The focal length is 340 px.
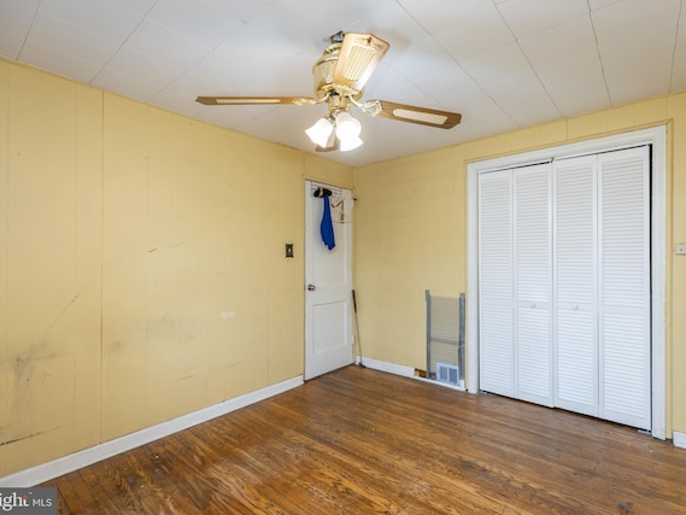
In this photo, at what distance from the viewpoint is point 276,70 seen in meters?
2.05

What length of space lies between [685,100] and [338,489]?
11.2ft

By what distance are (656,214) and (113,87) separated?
12.6ft

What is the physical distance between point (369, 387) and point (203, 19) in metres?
3.20

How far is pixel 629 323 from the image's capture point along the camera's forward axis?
252cm

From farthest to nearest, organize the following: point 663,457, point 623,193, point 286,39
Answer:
point 623,193
point 663,457
point 286,39

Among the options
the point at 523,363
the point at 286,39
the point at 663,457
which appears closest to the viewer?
the point at 286,39

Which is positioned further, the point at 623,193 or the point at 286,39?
the point at 623,193

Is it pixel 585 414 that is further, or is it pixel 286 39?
pixel 585 414

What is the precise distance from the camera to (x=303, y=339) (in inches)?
144

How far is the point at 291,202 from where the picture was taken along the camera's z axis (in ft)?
11.6

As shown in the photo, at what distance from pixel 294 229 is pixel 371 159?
3.98 feet

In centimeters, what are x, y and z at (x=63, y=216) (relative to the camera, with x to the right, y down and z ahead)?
(-173, -26, 222)

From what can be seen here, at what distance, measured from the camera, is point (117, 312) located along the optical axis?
242 centimetres

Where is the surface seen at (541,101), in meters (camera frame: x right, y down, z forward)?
(1.46, -1.14, 2.44)

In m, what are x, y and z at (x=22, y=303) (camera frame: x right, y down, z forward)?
(-1.85, 0.27, 2.08)

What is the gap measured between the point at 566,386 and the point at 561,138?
2.09m

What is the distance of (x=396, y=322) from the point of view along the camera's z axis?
153 inches

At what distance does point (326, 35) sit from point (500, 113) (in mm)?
1611

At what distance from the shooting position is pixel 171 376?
268cm

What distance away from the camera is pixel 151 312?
258 centimetres

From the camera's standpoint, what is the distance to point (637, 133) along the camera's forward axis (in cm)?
244

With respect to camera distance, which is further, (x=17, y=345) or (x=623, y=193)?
(x=623, y=193)
